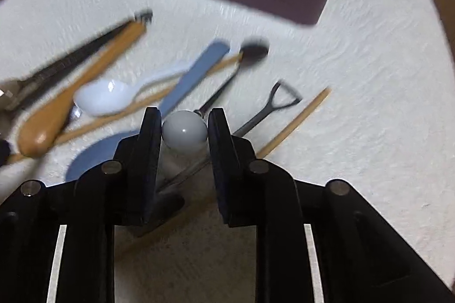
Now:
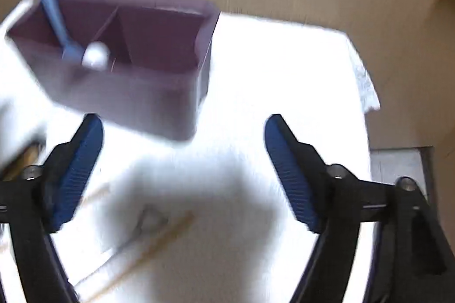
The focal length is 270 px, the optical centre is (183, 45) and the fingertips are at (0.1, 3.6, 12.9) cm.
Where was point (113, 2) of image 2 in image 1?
out of view
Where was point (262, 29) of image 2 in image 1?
out of view
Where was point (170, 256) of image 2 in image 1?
[303, 134]
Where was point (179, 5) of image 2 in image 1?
out of view
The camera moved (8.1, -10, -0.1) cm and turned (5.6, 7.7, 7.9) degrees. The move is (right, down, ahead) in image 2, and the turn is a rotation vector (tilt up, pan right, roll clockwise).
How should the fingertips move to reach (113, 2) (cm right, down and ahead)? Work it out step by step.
In image 1: out of view, so can't triangulate
Estimated depth ≈ 24.6 cm
Right of the camera ≈ -6.6 cm
Down from the camera ≈ -4.0 cm
Offset = (right, down, depth) - fingertips = (-6.6, -4.0, 24.6) - (0.1, 3.6, 12.9) = (-6.7, -7.6, 11.7) cm
Would the fingertips close on that exact spot? no
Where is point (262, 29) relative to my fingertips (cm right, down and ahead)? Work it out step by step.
In image 1: out of view, so can't triangulate
Estimated depth ≈ 35.8 cm
Right of the camera ≈ 10.7 cm
Down from the camera ≈ -2.1 cm
Offset = (right, down, depth) - fingertips = (10.7, -2.1, 35.8) - (0.1, 3.6, 12.9) = (10.6, -5.7, 22.9) cm
Would the fingertips close on that exact spot? no
